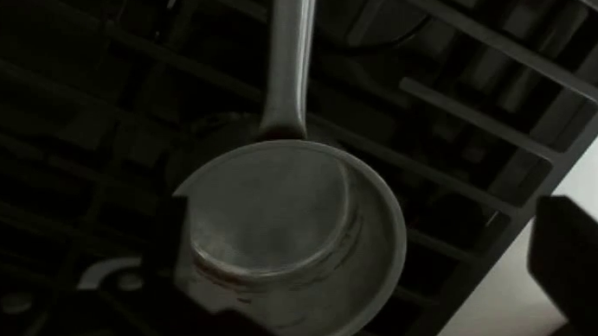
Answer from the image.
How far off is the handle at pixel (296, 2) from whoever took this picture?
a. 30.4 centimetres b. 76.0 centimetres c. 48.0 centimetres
a

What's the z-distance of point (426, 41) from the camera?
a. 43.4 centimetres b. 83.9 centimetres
a

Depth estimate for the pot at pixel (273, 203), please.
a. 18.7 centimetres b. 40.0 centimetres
b

